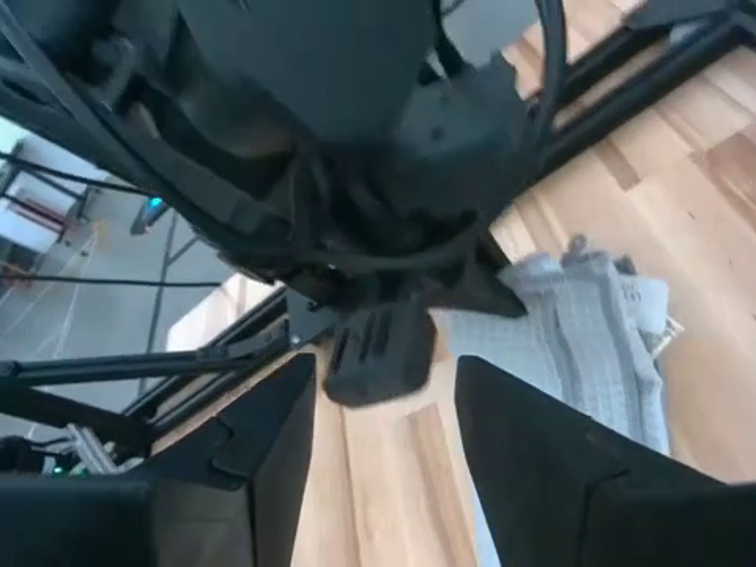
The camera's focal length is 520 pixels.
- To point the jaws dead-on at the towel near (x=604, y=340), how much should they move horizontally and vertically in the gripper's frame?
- 13.9 cm right, then 7.7 cm down
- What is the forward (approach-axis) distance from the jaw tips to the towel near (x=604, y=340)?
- 17.2 cm
